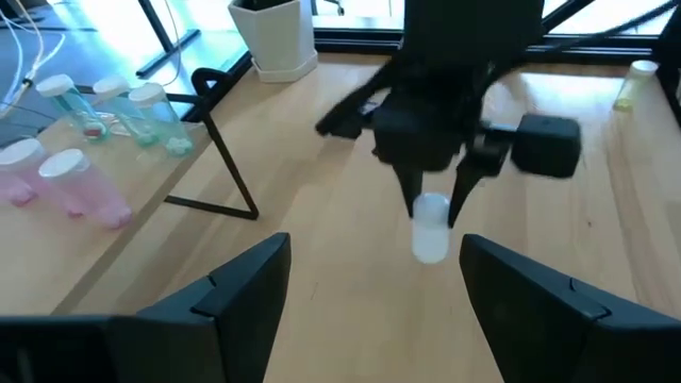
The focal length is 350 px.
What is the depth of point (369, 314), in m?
0.344
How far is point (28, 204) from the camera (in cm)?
29.5
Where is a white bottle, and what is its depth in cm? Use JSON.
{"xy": [430, 226], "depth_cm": 30.8}
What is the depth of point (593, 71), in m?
0.571
